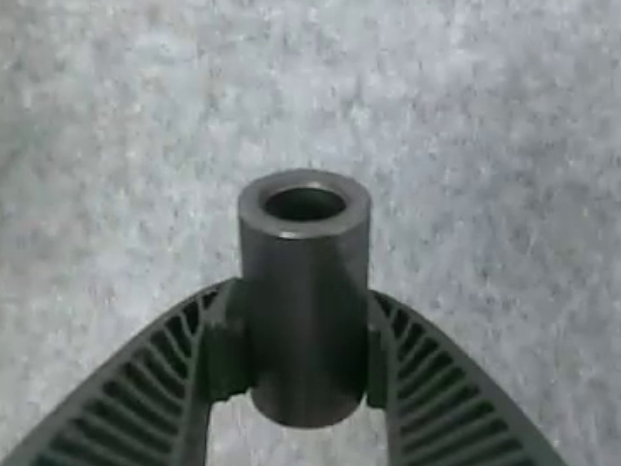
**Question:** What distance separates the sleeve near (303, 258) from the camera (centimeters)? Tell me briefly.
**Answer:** Measured from the camera, the sleeve near (303, 258) is 11 cm away.

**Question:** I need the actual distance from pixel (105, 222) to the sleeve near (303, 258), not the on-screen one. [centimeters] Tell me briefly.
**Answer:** Straight-line distance, pixel (105, 222) to the sleeve near (303, 258): 19 cm.

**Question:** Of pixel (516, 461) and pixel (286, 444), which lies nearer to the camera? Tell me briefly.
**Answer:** Looking at pixel (516, 461) and pixel (286, 444), the camera sits closer to pixel (516, 461).

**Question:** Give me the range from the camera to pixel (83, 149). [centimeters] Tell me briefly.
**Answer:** The estimated depth of pixel (83, 149) from the camera is 29 cm.

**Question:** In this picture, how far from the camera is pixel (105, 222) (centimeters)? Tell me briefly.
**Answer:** The distance from the camera to pixel (105, 222) is 28 cm.

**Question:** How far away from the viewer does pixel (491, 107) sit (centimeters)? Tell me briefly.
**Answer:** The distance from the camera to pixel (491, 107) is 28 cm.

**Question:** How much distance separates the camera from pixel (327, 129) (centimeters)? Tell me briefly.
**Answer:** The z-distance from the camera to pixel (327, 129) is 29 cm.

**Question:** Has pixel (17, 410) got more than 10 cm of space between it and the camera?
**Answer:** yes

